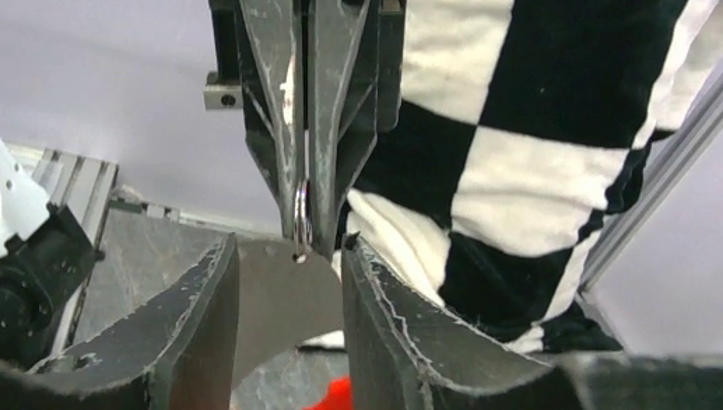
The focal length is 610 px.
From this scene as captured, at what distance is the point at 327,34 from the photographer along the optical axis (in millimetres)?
184

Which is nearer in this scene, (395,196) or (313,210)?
(313,210)

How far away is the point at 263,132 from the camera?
22.7cm

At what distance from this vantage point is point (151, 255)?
0.65 m

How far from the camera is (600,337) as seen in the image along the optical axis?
0.83 meters

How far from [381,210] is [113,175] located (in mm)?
342

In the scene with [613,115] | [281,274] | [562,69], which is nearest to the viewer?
[281,274]

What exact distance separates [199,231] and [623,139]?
46.4cm

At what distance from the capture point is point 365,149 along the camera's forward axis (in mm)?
232

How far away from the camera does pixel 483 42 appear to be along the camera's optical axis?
51.7 cm

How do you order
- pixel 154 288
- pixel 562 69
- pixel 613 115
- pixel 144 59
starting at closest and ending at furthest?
pixel 562 69
pixel 613 115
pixel 154 288
pixel 144 59

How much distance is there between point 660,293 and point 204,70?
671 mm

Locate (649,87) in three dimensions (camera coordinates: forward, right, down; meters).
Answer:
(0.557, 0.252, -0.104)

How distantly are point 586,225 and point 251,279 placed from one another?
1.808ft

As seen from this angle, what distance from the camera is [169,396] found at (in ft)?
0.22

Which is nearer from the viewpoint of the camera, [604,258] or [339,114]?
[339,114]

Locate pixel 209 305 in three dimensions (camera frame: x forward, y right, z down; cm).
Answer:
(9.9, -2.6, 1.7)

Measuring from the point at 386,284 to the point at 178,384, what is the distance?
47mm

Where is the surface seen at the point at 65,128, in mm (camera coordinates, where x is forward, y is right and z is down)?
(708, -367, -95)

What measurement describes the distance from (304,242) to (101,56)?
59.2 cm

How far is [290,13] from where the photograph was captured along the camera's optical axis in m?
0.18

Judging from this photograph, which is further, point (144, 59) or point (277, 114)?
point (144, 59)

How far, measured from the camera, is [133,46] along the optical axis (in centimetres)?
66.1
